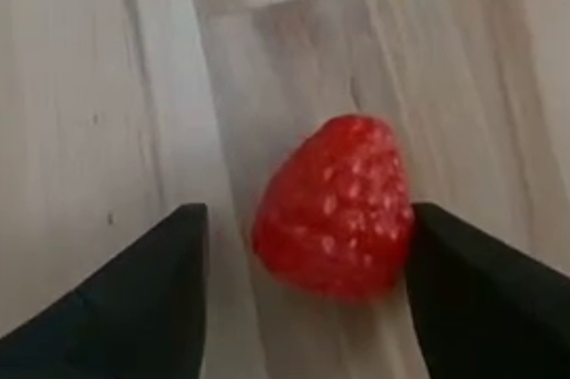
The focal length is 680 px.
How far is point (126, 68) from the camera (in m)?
0.12
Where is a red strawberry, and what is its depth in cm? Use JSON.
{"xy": [334, 225], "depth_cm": 9.5}
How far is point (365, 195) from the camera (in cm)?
9.7
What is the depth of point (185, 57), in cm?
11.9
